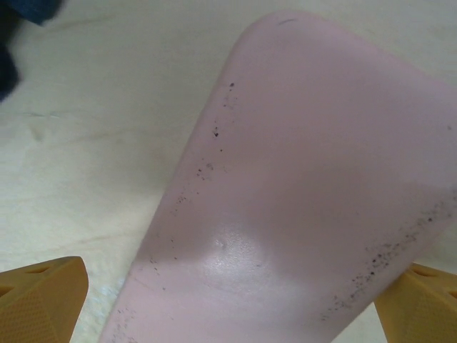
[request] State the up/down offset of the pink case located at (300, 143) from the gripper's pointing line in the gripper's frame. Use centimetres. Tell me briefly.
[reply] 4.6 cm up.
[request] Determine the left-right offset of the pink case located at (300, 143) from the fingertips. Use centimetres. Tell me briefly.
[reply] 1.8 cm to the right, more or less.
